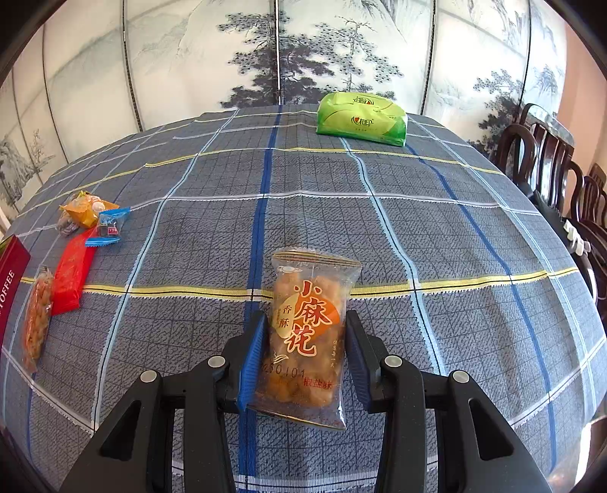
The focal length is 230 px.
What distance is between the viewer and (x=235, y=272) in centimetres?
15.1

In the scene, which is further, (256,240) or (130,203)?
(130,203)

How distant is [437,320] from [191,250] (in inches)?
7.08

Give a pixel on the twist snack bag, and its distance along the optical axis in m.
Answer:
[307,338], 0.103 m

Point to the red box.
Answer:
[11, 273]

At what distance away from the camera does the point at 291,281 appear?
0.126m

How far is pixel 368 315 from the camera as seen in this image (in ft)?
0.428

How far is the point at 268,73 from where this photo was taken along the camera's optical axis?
1.656 ft

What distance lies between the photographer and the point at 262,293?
0.460ft

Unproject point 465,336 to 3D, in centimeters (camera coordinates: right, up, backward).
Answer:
(10.3, -5.1, -11.7)

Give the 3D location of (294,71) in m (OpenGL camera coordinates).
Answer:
(-0.029, 0.526, -0.507)

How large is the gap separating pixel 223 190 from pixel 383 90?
0.667m

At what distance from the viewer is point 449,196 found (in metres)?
0.218

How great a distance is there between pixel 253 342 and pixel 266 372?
1.9 centimetres

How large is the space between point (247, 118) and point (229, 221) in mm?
339

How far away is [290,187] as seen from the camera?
21.7 centimetres

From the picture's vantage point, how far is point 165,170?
0.263 meters

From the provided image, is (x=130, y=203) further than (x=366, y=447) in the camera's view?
Yes

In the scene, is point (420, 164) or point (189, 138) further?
point (189, 138)
